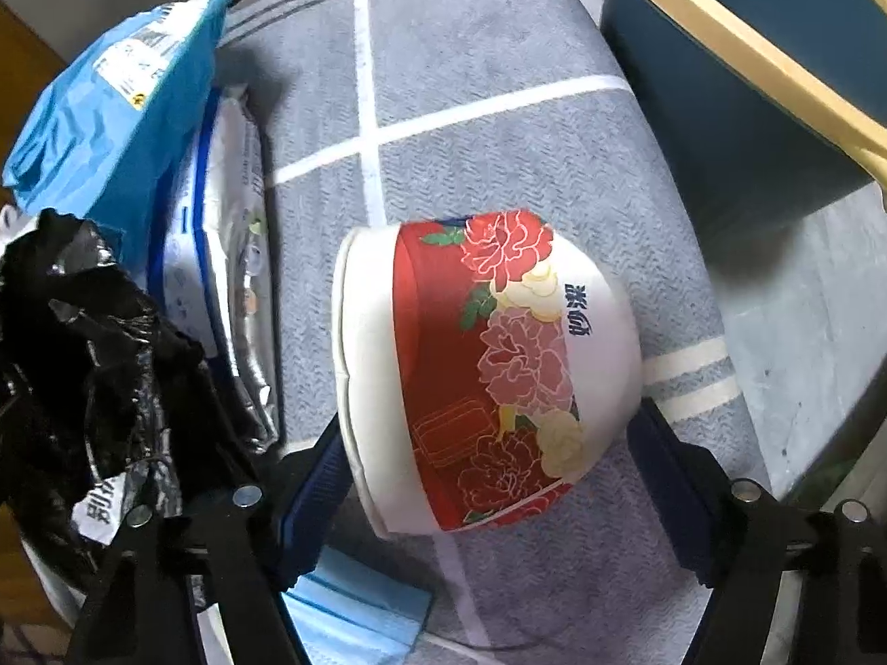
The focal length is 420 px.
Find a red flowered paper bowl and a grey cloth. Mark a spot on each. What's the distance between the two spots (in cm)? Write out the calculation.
Red flowered paper bowl: pixel (488, 351), depth ≈ 10.6 cm
Grey cloth: pixel (578, 593), depth ≈ 11.6 cm
Offset across the image ≈ 9.3 cm
Depth offset = 11.6 − 10.6 = 1.0 cm
Distance = √(offset across the image² + depth offset²) = √(9.3² + 1.0²) = 9.4 cm
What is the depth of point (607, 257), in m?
0.14
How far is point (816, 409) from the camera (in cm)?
33.3
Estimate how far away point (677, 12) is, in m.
0.12
